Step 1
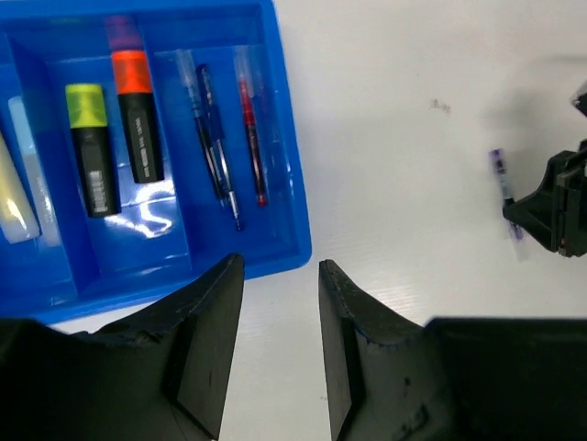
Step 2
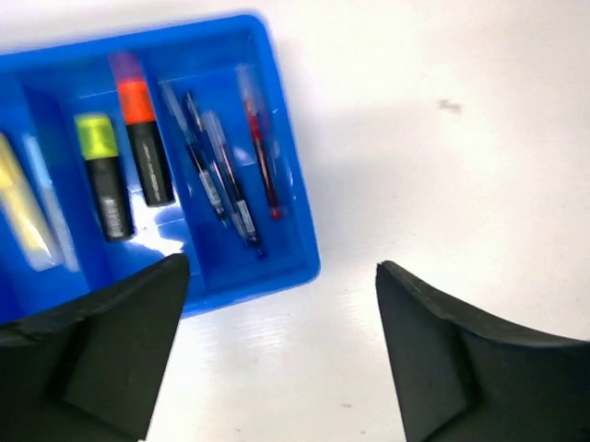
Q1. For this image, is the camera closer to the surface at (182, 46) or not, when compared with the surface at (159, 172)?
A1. Yep

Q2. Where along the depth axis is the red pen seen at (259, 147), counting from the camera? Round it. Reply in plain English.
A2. About 33 cm.

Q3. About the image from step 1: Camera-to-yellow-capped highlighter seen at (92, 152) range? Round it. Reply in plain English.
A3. It's 28 cm away.

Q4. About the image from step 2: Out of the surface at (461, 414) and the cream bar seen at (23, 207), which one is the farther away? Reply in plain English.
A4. Looks like the cream bar seen at (23, 207).

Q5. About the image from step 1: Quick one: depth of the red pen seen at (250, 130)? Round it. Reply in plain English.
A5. The depth is 33 cm.

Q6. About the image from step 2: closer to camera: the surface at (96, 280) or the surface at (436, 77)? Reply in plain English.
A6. the surface at (96, 280)

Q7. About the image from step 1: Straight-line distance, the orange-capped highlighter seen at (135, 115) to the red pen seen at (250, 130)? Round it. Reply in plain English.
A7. I'd say 10 cm.

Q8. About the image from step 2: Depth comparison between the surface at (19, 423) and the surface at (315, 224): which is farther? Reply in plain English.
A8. The surface at (315, 224) sits farther back.

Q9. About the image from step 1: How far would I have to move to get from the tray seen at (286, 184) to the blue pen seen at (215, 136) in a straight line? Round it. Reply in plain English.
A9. Roughly 9 cm.

